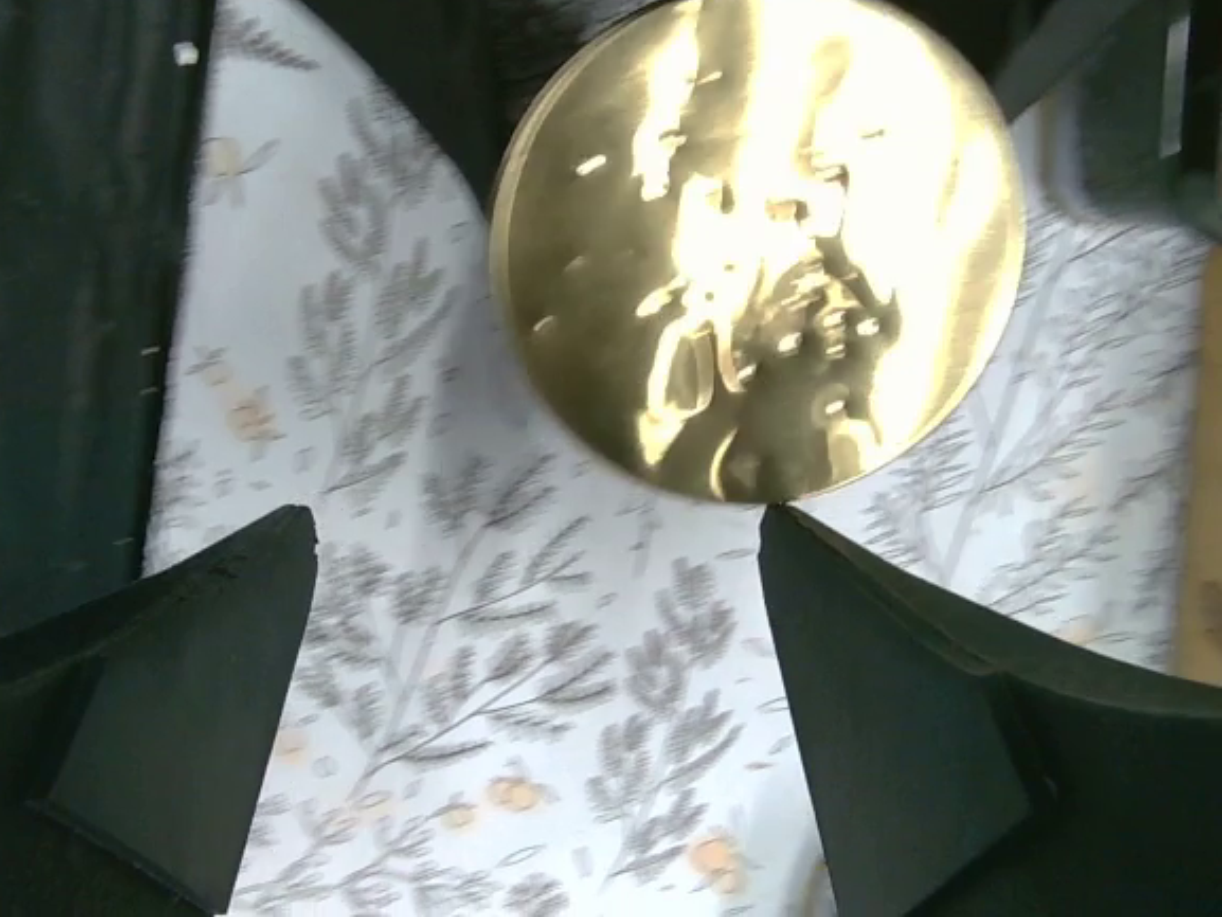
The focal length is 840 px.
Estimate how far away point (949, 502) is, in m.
0.21
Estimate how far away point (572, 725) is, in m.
0.23
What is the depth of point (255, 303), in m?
0.20
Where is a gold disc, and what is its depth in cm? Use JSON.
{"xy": [759, 206], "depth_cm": 12.6}
